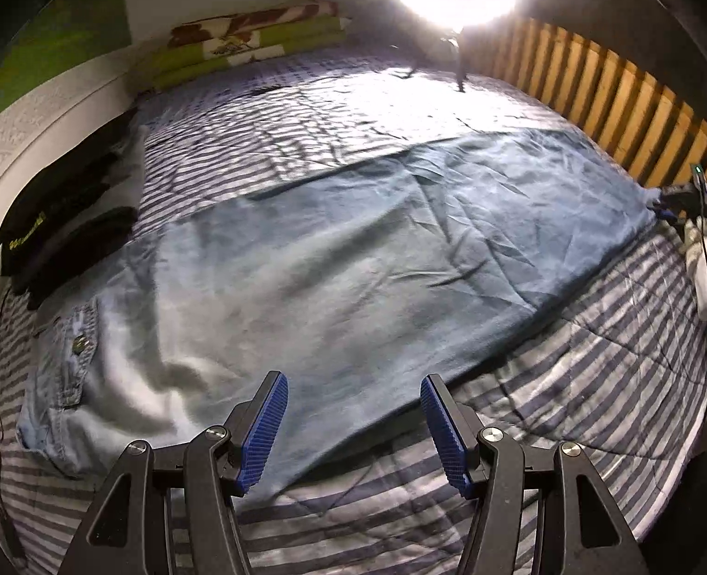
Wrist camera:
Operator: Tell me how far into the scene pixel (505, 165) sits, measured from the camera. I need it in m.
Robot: 0.278 meters
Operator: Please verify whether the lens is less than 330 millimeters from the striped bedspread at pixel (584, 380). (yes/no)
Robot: yes
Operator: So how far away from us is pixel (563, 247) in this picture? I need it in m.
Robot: 0.206 meters
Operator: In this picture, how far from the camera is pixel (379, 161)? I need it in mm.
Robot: 272 millimeters
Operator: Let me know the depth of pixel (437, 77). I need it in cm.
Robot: 52.0 centimeters
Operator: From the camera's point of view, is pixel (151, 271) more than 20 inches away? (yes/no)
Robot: no
